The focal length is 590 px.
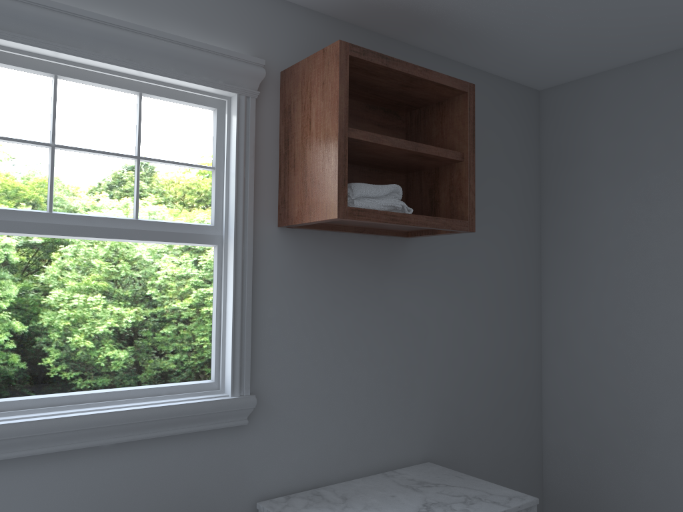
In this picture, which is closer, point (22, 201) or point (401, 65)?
point (401, 65)

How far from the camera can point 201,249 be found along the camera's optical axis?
1420 cm

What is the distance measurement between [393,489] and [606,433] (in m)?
1.20

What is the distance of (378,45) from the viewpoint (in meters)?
2.44

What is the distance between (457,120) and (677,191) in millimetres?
1068

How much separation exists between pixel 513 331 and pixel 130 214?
12496mm

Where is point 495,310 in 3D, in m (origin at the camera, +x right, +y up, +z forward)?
(0.74, -0.26, 2.83)

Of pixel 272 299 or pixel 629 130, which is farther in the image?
pixel 629 130

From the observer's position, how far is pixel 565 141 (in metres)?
2.98

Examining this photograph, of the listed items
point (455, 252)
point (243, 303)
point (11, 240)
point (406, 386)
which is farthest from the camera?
point (11, 240)

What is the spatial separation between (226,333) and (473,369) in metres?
1.26

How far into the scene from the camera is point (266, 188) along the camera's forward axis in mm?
2093

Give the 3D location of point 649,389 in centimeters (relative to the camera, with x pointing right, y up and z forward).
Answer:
(136, -59, 260)

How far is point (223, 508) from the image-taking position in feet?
6.38

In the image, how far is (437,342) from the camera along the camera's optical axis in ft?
8.47

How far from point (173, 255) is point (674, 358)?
41.6 ft

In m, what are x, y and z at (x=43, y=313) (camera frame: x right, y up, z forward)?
(-6.36, -1.22, 12.61)

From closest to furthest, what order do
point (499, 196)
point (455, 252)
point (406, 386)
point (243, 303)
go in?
point (243, 303), point (406, 386), point (455, 252), point (499, 196)

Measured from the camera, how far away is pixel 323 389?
2.21 metres

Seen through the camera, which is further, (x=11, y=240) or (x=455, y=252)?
(x=11, y=240)

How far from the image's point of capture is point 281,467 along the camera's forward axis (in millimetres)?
2083

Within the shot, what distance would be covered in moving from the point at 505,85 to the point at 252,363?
6.20 feet

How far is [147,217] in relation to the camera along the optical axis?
14.0 metres
